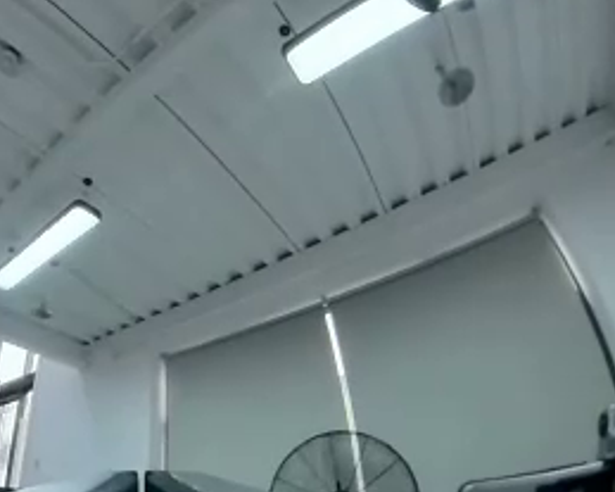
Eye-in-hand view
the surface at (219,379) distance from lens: 3128 millimeters
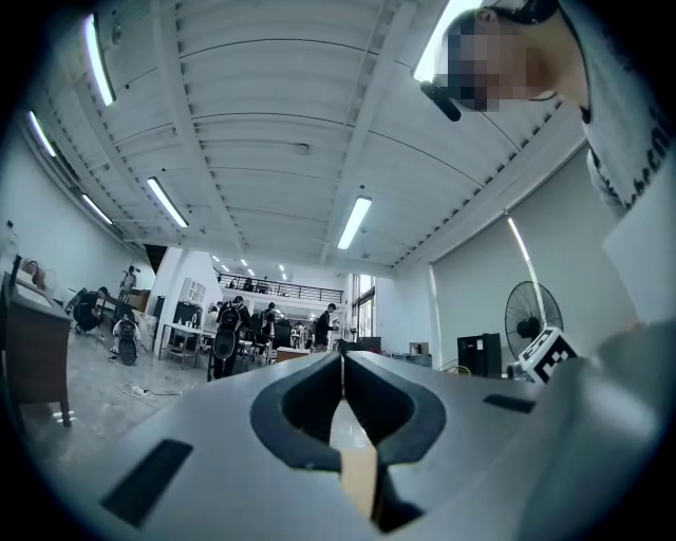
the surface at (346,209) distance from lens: 2374 millimeters
